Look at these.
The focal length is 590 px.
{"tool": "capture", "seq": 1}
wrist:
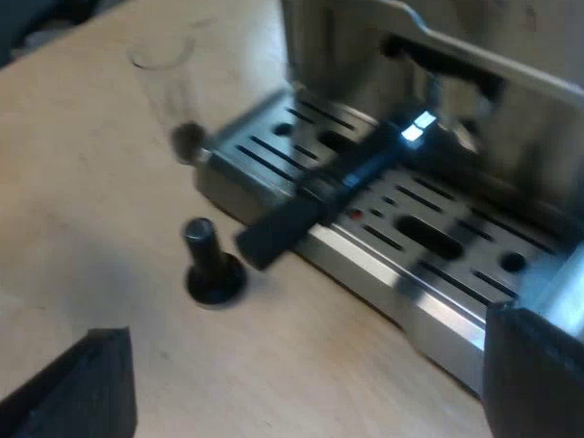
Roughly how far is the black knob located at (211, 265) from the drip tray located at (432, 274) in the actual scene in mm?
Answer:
163
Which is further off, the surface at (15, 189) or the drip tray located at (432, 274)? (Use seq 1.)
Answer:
surface at (15, 189)
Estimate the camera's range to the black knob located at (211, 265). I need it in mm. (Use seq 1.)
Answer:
444
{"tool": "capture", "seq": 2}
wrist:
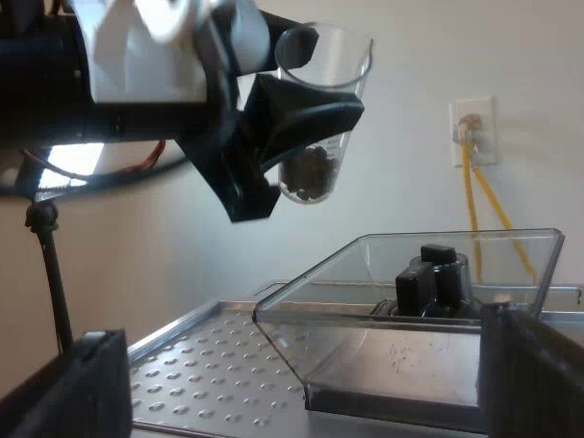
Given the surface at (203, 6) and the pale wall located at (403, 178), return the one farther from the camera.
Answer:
pale wall located at (403, 178)
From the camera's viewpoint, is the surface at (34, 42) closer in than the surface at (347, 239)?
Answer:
Yes
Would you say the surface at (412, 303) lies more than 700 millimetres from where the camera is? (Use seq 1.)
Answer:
No
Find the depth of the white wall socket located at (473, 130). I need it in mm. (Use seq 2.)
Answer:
1086
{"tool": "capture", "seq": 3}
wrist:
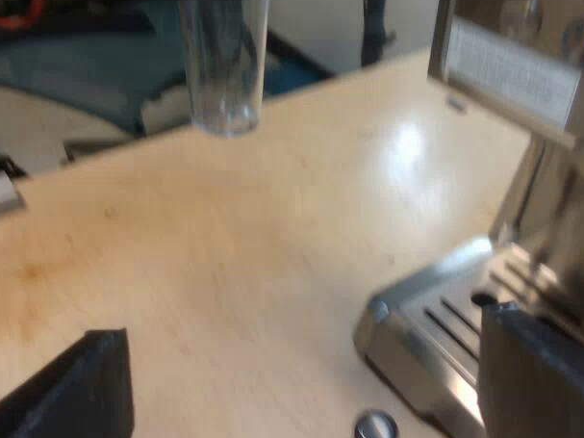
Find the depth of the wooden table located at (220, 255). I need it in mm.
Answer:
523
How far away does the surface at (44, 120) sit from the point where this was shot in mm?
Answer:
1985
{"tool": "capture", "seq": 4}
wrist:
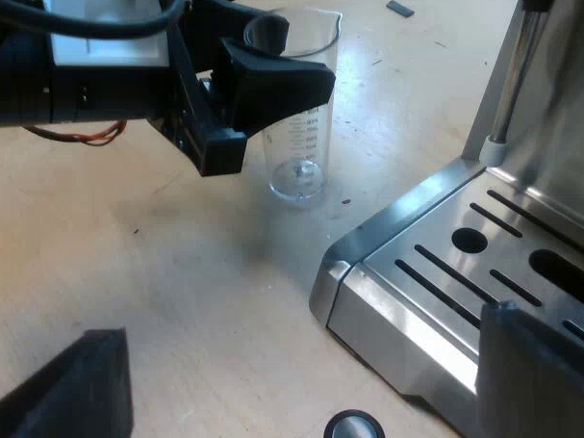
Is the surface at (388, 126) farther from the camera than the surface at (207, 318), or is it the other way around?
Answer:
surface at (388, 126)
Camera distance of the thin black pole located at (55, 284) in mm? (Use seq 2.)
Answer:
1131
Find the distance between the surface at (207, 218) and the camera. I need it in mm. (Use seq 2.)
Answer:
1415
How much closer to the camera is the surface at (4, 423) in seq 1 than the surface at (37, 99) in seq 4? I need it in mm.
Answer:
192
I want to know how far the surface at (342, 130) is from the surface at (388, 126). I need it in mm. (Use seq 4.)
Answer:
37
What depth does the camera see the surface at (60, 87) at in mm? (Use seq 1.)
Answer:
687
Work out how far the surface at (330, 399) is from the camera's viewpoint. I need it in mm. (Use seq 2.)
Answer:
332
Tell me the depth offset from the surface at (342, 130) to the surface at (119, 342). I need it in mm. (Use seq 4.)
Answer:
-377
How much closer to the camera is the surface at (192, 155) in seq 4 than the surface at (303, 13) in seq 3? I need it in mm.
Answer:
1919
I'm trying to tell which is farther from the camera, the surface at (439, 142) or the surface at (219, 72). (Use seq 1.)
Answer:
surface at (219, 72)
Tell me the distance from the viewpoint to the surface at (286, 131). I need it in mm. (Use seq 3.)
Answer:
680
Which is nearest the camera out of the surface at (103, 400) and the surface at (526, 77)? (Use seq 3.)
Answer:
surface at (103, 400)
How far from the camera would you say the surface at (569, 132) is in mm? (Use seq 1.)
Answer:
370
